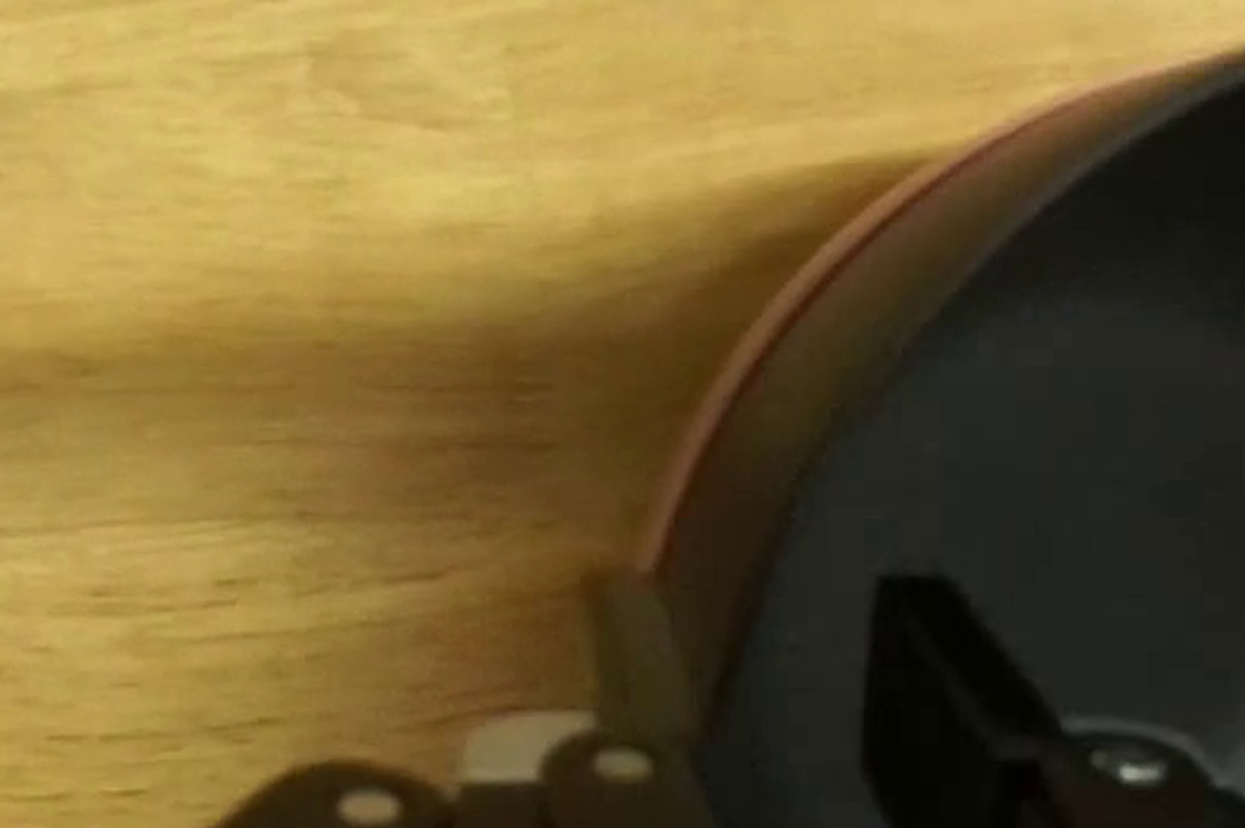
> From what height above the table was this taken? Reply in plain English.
The camera is 268 mm above the table.
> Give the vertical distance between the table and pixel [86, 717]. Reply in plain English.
Measured up from the table, pixel [86, 717] is at 0 mm.
